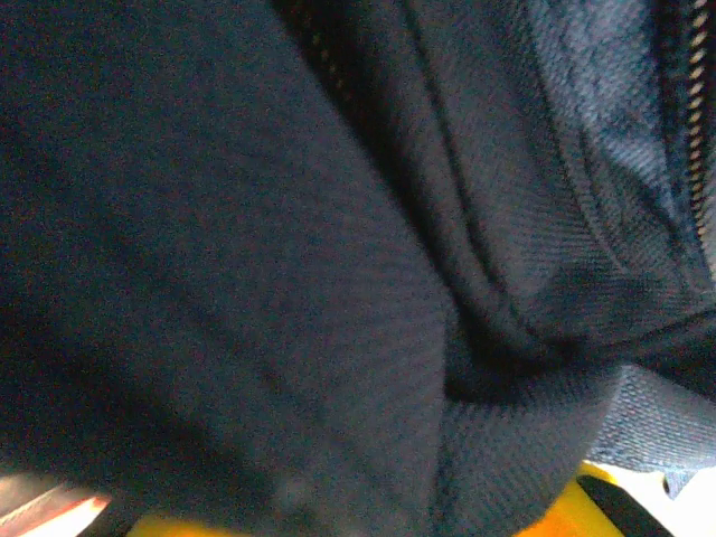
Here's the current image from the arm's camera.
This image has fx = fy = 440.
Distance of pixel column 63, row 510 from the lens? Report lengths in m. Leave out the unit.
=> 0.090
